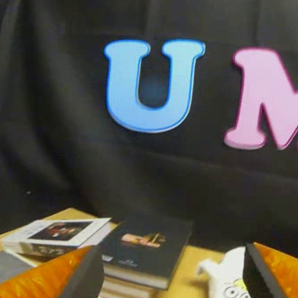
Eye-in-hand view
In three-dimensional space, how far apart are the point at (206, 292) and the white booklet @ (56, 236)?
Options: 37.1 cm | 22.1 cm

37.1 cm

Which of the point at (92, 143) and the point at (207, 180) is at the greater distance from the camera?
Options: the point at (207, 180) | the point at (92, 143)

the point at (92, 143)

depth of the white booklet @ (56, 236)
Options: 34.6 cm | 64.4 cm | 18.6 cm | 119.7 cm

64.4 cm

need distance the point at (273, 133) to the white plush toy @ (229, 287)
Options: 29.8 cm | 48.4 cm | 78.7 cm | 18.3 cm

48.4 cm

Am I right that the point at (181, 214) is closer to the camera than the white plush toy @ (229, 287), or not?
Options: Yes | No

No

Give the depth of the point at (206, 292) relative to the camera.
Options: 56.3 cm | 29.7 cm

56.3 cm

How much deeper does the point at (26, 58) sit in the image than the point at (8, 237)?
Options: 24.8 cm | 38.2 cm

38.2 cm

Tell me the distance from the camera to the point at (273, 133).
Options: 296.1 cm | 148.8 cm | 74.8 cm

74.8 cm

